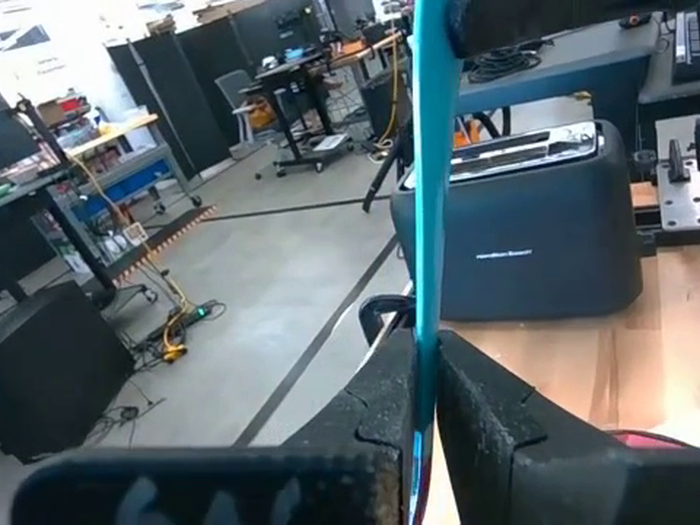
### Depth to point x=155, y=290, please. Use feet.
~10.8 ft

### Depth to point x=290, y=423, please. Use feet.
~5.7 ft

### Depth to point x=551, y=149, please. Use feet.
~1.5 ft

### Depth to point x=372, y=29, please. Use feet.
~14.9 ft

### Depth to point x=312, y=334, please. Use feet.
~7.2 ft

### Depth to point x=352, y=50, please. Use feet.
~14.3 ft

